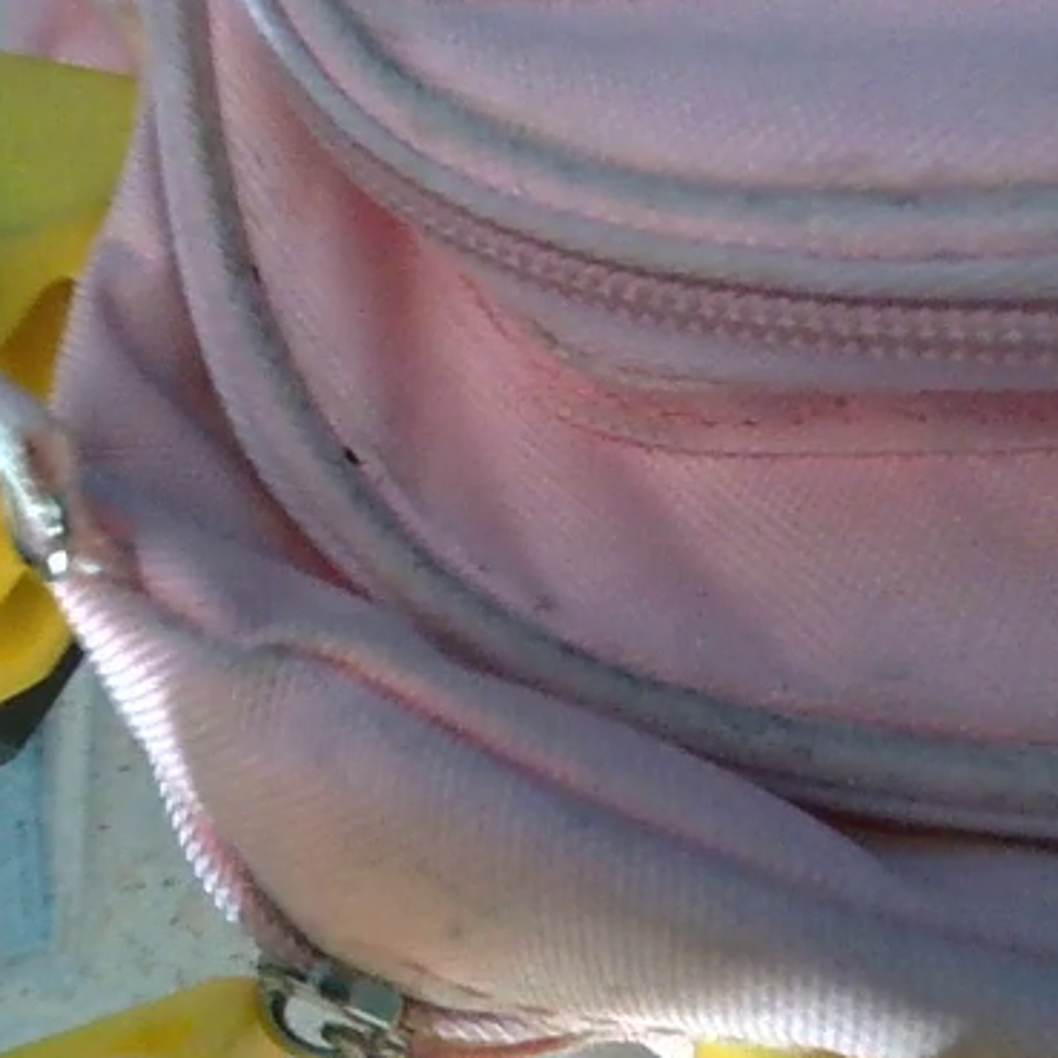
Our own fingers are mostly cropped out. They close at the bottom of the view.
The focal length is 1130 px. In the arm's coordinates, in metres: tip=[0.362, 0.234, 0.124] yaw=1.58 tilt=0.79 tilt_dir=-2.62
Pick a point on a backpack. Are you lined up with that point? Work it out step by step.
Backpack: at (701, 485)
Where the gripper would land, going straight down: (488, 1036)
Error right in the image ~ 0.023 m
Error up in the image ~ 0.040 m
Image right, in the arm's axes = (cos(yaw), sin(yaw)) = (cos(1.58), sin(1.58)) = (-0.009, 1.000)
Image up, in the arm's axes = (-sin(yaw), cos(yaw)) = (-1.000, -0.009)
Move = error right * image right + error up * image up = 0.023 * (-0.009, 1.000) + 0.040 * (-1.000, -0.009) = (-0.040, 0.023) m
Target = tip + move = (0.362, 0.234) + (-0.040, 0.023) = (0.322, 0.257) m
Length of the move = sqrt((-0.040)**2 + 0.023**2) = 0.046 m
Lined up (within 0.02 m)? 0.046 >= 0.02, so no
